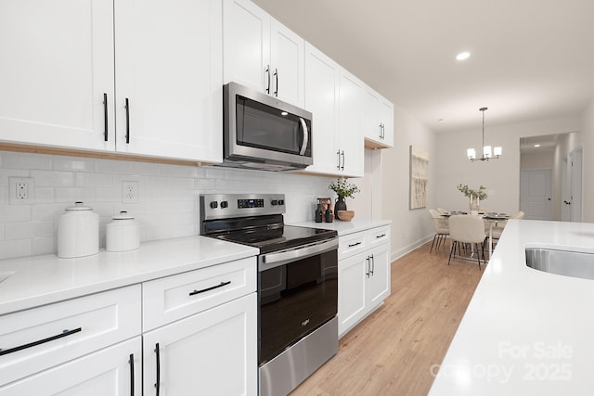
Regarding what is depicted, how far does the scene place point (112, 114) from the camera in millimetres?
1186

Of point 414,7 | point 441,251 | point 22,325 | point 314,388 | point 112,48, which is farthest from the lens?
point 441,251

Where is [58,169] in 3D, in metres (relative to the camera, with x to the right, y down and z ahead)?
(-1.11, -0.13, 1.29)

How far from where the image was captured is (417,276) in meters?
3.85

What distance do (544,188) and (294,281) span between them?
35.2 feet

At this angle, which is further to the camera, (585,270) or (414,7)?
(414,7)

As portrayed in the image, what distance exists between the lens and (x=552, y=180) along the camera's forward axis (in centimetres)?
858

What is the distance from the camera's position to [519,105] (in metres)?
4.75

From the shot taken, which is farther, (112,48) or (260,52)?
(260,52)

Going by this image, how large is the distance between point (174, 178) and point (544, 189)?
1121cm

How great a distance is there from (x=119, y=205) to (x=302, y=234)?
106cm

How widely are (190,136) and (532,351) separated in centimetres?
149

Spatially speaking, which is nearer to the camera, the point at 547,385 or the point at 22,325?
the point at 547,385

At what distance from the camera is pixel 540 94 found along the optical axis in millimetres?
4227

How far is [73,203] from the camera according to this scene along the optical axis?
1.33 m

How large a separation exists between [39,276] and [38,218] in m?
0.45

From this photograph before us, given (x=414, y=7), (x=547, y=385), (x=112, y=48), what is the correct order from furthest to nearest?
1. (x=414, y=7)
2. (x=112, y=48)
3. (x=547, y=385)

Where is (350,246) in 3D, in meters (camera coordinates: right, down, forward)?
(0.42, 0.38, 2.21)

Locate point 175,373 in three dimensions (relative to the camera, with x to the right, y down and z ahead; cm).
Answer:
(-48, 70, 111)

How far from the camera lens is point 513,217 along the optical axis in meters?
4.62

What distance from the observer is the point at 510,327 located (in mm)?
538

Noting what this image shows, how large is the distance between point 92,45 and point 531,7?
315 centimetres

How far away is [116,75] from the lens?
3.90 feet
